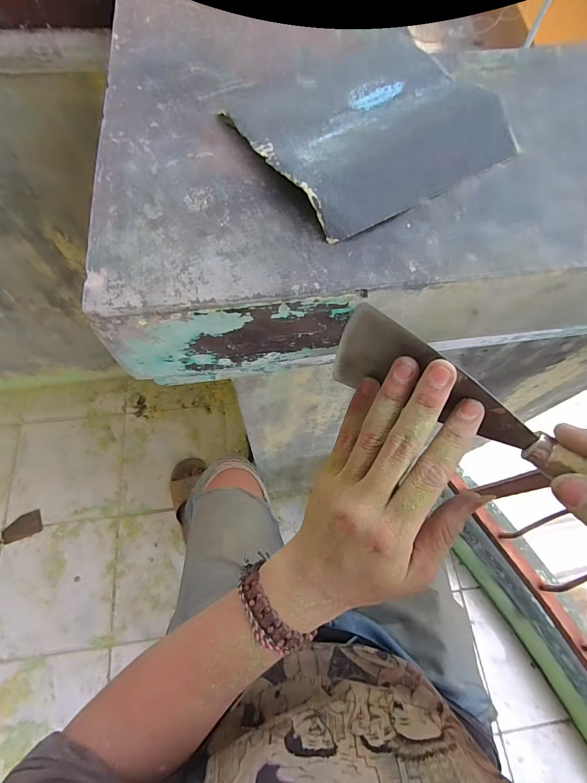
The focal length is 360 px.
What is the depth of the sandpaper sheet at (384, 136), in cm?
22.1
